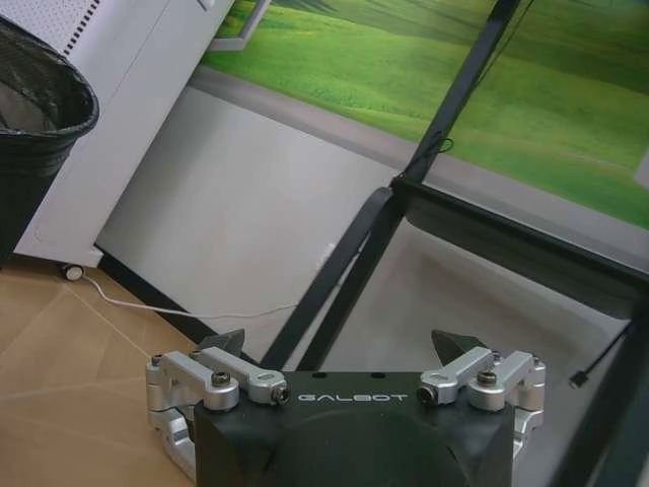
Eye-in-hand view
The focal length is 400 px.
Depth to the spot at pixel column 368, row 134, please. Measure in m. 1.099 metres.
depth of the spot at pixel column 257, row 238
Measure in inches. It's roughly 45.2 inches from the lens.
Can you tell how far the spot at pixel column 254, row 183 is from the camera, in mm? Its depth is about 1191 millimetres.
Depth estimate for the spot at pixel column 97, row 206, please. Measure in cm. Somewhere near 102.4 centimetres.
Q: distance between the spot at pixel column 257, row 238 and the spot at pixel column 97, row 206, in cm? I'd say 42.3 centimetres.
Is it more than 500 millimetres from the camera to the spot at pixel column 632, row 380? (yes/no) Yes.
